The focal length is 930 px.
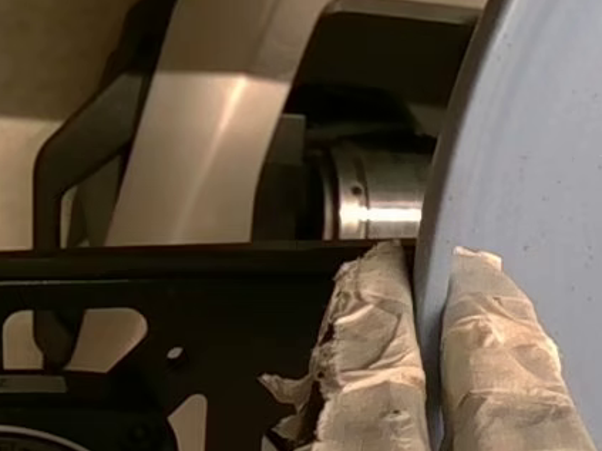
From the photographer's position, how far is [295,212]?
66.9 centimetres

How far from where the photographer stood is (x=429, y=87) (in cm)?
63.7

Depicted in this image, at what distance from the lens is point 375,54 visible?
61.5 cm

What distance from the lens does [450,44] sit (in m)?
0.631

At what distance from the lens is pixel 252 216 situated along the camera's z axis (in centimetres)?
64.0

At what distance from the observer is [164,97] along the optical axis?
0.596 meters

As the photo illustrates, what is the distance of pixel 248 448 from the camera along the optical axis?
24.9cm

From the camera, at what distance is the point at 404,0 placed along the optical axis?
60.9 centimetres

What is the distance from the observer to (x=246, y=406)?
245mm
